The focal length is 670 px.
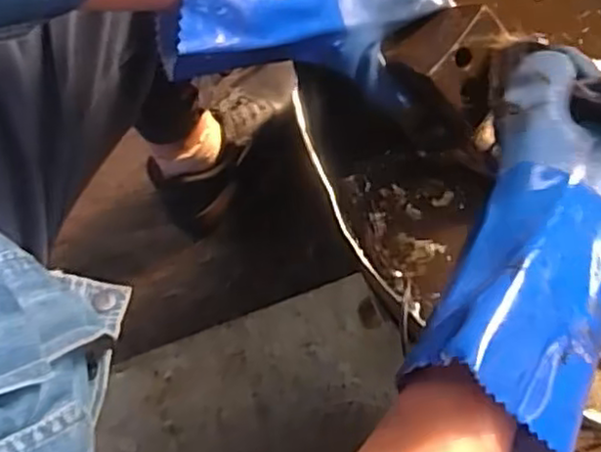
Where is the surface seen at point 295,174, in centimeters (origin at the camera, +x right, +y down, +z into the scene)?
(-0.2, -7.0, 89.9)

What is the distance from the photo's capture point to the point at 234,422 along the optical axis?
866 mm

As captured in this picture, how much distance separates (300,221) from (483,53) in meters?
0.46

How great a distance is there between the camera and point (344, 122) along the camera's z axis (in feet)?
1.91

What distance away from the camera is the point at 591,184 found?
0.32m

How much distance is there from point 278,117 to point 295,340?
0.921 ft

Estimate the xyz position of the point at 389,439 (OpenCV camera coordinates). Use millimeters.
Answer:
(41, 92, 309)

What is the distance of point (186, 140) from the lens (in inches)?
31.24

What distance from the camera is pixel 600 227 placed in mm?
313

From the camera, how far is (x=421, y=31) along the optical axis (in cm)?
49.8

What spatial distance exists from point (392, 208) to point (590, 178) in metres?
0.26

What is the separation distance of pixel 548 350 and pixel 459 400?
45mm

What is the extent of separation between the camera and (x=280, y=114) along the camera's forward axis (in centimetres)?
88.7

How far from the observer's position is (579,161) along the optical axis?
32.0cm

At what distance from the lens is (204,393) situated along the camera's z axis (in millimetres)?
884

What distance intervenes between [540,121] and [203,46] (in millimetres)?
216

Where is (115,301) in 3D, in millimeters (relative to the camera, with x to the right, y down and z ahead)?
(-129, 51, 538)
